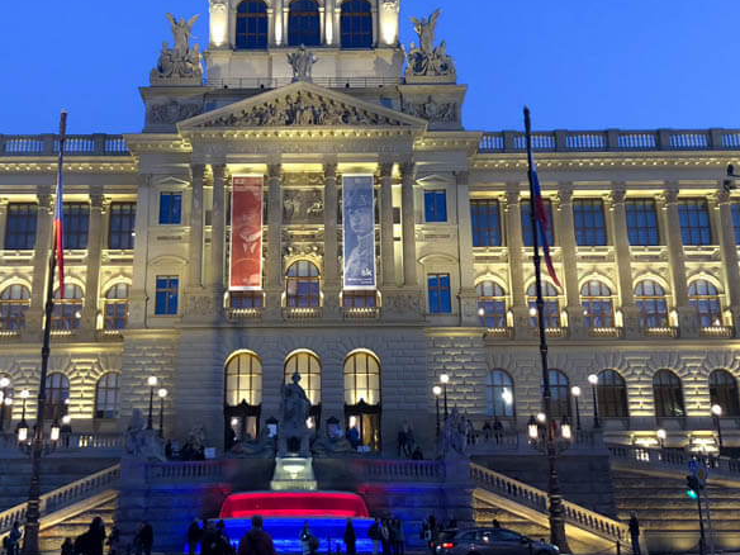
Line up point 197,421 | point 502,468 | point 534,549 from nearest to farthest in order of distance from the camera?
point 534,549, point 502,468, point 197,421

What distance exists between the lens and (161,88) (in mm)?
62342

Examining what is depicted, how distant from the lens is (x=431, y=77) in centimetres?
6416

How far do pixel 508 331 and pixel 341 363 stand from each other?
40.3 feet

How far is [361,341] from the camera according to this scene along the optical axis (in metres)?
56.8

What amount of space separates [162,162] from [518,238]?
22.7 m

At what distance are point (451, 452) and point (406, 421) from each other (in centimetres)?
1468

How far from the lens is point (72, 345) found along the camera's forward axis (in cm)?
6145

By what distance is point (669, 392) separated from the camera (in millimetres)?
63622

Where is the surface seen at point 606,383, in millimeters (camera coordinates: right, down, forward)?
(14239, 6362, 63604)

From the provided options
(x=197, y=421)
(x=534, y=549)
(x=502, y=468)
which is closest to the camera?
(x=534, y=549)

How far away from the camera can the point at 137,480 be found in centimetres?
3988

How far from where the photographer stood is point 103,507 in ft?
132

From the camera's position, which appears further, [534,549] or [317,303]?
[317,303]

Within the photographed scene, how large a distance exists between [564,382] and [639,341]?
5.15m

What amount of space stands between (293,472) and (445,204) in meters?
24.8

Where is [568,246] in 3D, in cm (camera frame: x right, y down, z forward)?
(1245, -199, 6554)

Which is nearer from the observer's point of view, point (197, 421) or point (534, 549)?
point (534, 549)

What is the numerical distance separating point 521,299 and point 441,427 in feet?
48.2

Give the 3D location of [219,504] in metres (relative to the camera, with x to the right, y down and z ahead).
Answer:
(-5.97, 9.02, 40.67)

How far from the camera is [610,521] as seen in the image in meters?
38.5

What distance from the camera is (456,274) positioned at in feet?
199
